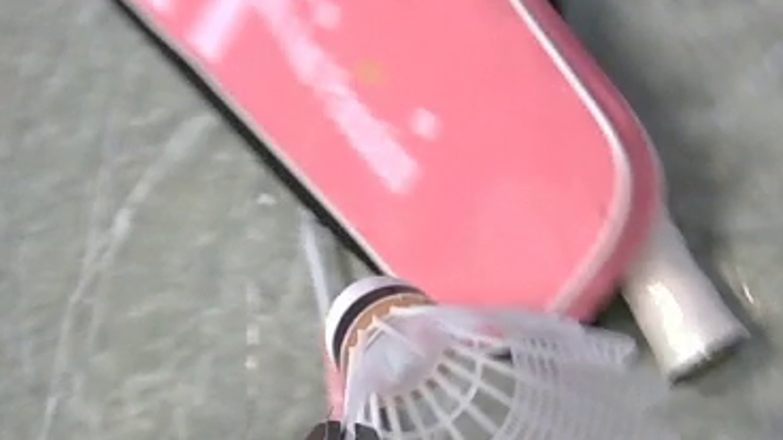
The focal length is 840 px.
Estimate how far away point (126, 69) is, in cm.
51.4
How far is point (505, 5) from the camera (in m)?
0.302
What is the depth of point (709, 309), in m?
0.272
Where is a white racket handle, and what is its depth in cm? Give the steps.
Position in the image: (690, 330)
Endpoints: (640, 256), (712, 362)
Apparent size = √((712 - 640)² + (362 - 256)²) = 128 px
True size ≈ 4.2 cm
Depth = focal length × true size / apparent size = 840 × 4.2 / 128 = 27.6 cm
